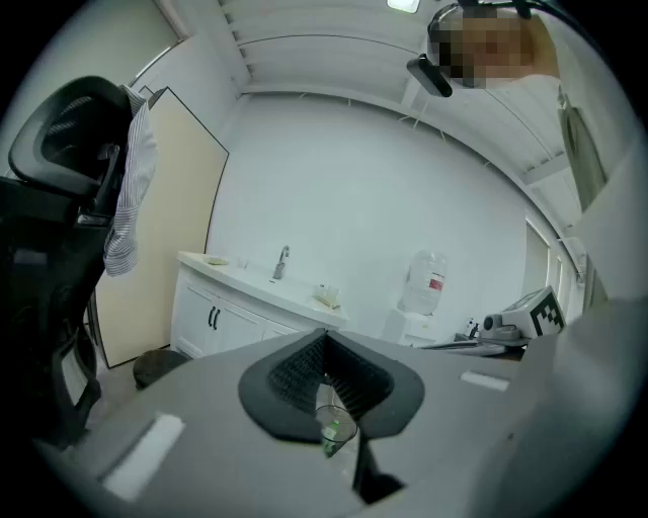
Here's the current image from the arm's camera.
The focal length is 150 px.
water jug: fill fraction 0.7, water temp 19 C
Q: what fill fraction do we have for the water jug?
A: The water jug's fill fraction is 0.7.
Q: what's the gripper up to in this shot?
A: handling a clear cup
Q: please estimate depth for the faucet located at x=281, y=262
[mm] Roughly is fine. Answer in JSON.
A: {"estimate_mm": 1075}
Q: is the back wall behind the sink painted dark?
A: No, the back wall is white.
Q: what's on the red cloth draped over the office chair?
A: cloth is striped grey and white, not red
